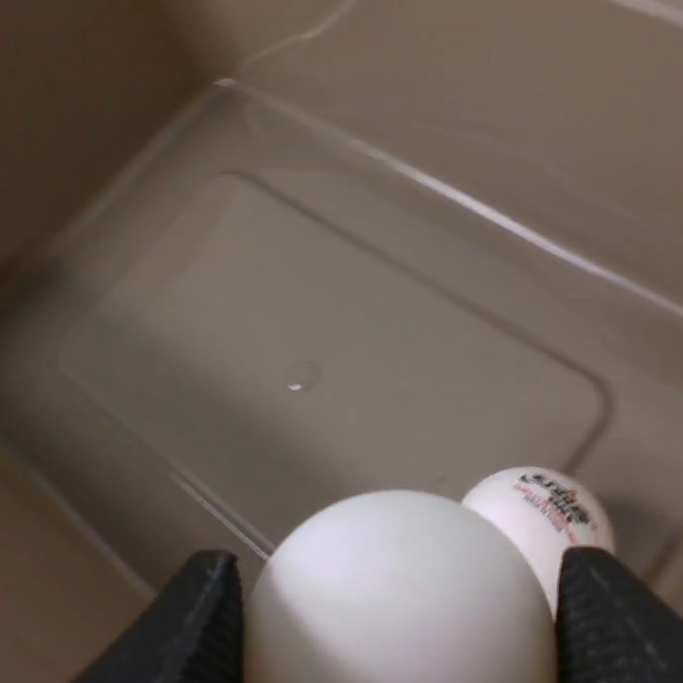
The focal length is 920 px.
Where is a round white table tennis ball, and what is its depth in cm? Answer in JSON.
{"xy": [400, 640], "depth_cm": 9.9}
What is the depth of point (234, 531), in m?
0.276
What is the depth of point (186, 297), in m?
0.323
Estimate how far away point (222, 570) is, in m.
0.108
